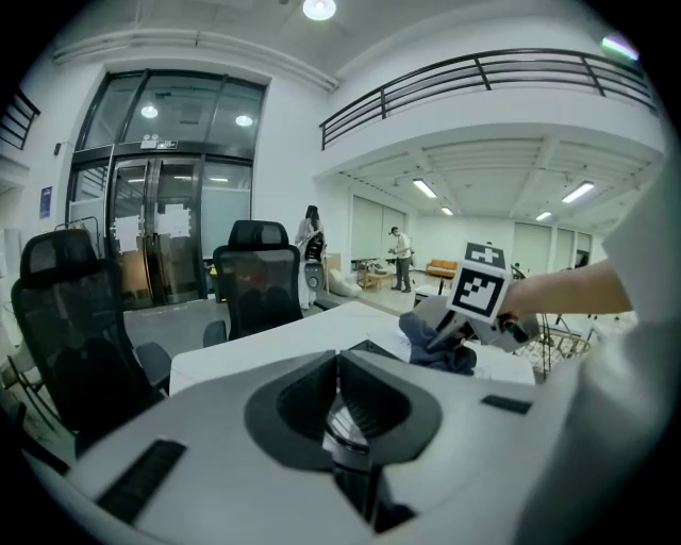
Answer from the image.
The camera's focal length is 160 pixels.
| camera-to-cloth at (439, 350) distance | 0.23m. |
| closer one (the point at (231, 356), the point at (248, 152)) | The point at (231, 356). |
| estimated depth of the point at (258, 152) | 2.23m. |
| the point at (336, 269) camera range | 3.71m. |
